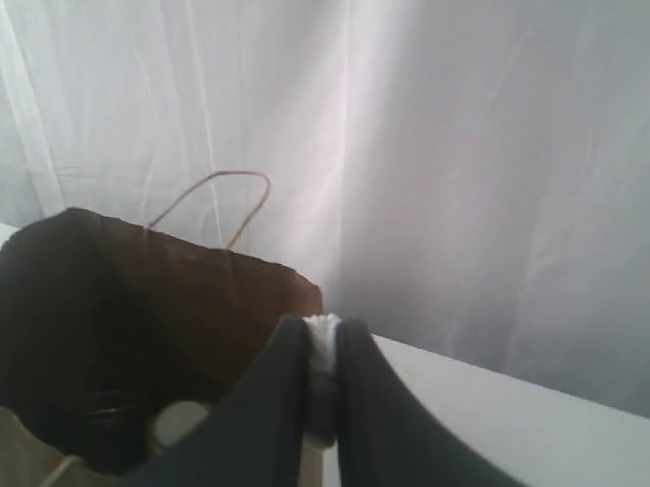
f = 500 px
Input: distance from camera to the surface at column 550, row 123?
[A] 15 cm [B] 27 cm [C] 51 cm [D] 94 cm
Output: C
Input: how much behind the open bag @ column 183, row 294 is the surface at column 85, row 133
[A] 42 cm [B] 72 cm
Output: A
Input: Kindly provide the distance between the open bag @ column 183, row 294 and the surface at column 85, row 133.
[A] 54 cm [B] 33 cm
Output: A
Input: Of the surface at column 307, row 282 and the surface at column 364, row 464, which has the smaller depth?
[A] the surface at column 364, row 464 [B] the surface at column 307, row 282
Output: A
Input: Give me the depth of the surface at column 481, row 282.
[A] 62 cm [B] 300 cm [C] 137 cm
Output: A
Input: Could you work out the distance between the surface at column 307, row 282 and the surface at column 466, row 208?
[A] 68 cm [B] 16 cm [C] 33 cm
Output: C
